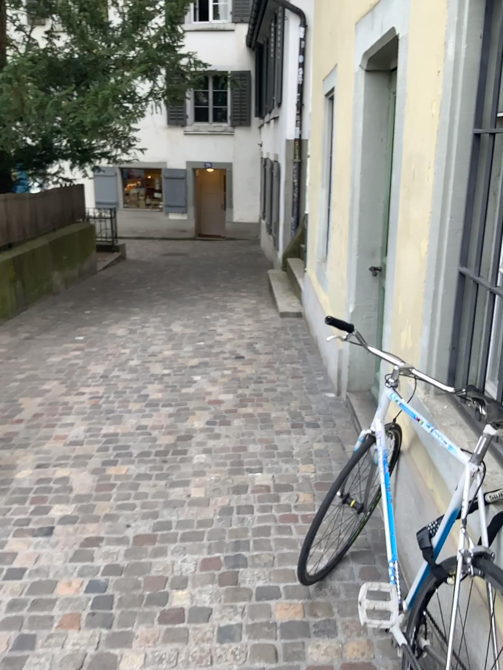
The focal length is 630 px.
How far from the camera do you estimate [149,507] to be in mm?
2968

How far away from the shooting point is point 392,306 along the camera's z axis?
275cm

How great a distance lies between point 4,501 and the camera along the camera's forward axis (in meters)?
3.07

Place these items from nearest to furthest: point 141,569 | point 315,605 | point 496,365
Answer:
point 496,365, point 315,605, point 141,569

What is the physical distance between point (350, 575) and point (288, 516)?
1.69ft

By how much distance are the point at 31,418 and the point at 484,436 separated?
3405 mm

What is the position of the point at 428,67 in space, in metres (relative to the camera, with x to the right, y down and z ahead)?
(0.65, -0.99, 2.31)

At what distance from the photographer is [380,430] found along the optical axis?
2.25m

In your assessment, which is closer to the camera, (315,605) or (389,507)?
(315,605)

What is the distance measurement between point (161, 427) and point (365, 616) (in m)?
2.25

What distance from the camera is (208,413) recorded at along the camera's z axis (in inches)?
165

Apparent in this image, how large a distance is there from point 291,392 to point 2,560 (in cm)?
236

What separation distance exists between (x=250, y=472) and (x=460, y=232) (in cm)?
175

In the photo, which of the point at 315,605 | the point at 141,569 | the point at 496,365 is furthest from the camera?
the point at 141,569

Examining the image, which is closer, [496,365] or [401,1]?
[496,365]

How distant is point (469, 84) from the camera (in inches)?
78.3

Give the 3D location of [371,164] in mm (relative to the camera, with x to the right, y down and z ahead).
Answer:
(730, -1035, 3809)

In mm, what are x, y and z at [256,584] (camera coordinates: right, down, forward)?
(19, 939, 2382)

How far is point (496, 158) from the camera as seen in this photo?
1.87 m

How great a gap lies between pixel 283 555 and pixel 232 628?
0.47 metres

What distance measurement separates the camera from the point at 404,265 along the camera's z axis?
2679 millimetres

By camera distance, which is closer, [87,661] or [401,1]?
[87,661]

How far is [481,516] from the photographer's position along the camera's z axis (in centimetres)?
157
